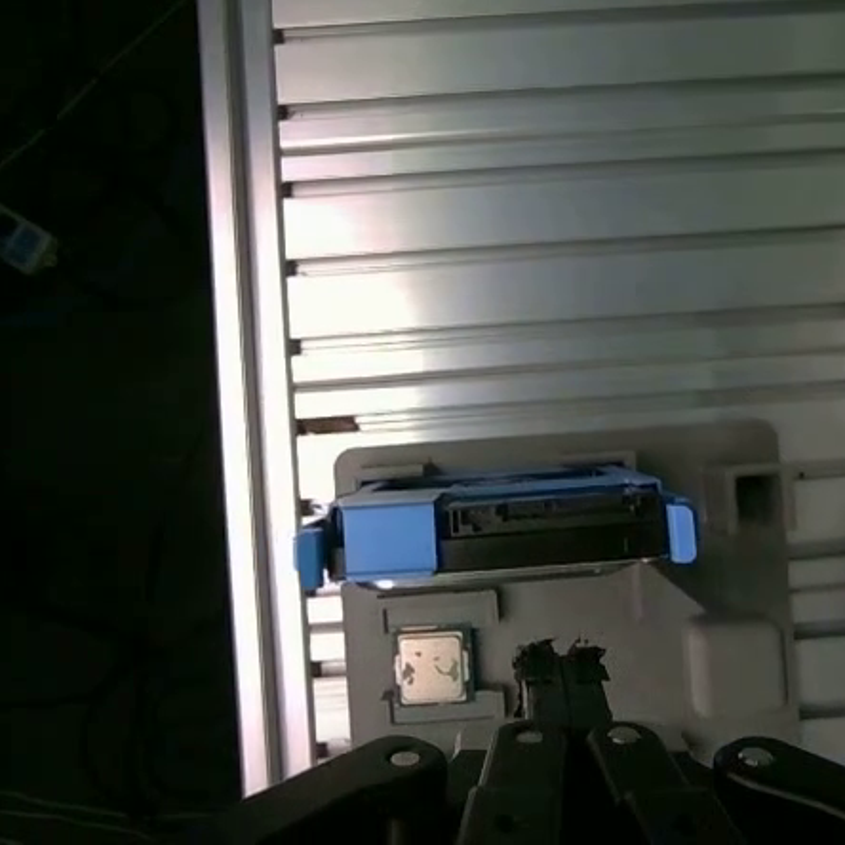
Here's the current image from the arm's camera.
how wide would u say the small square chip is
[centimeters] No need to be exact.

Approximately 4 centimeters

Which object, the fixture or the disk, has more distance to the camera?

The fixture

Estimate depth: the small square chip. [centimeters] No need to be exact.

Approximately 35 centimeters

